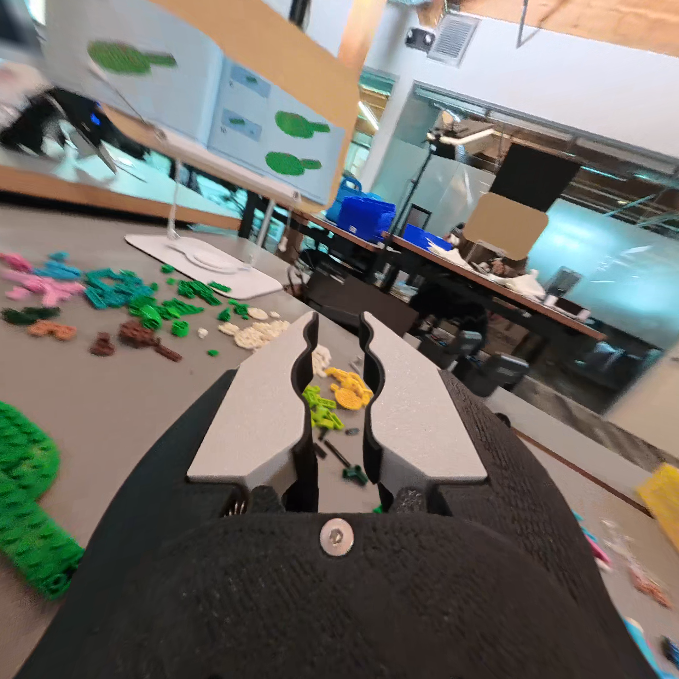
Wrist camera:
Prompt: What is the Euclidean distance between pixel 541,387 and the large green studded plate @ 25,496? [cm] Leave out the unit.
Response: 416.6

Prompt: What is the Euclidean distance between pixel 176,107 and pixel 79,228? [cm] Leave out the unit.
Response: 22.9

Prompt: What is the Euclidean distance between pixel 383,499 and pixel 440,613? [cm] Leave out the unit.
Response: 20.3

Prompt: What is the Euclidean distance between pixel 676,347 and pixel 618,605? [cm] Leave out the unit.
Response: 408.5

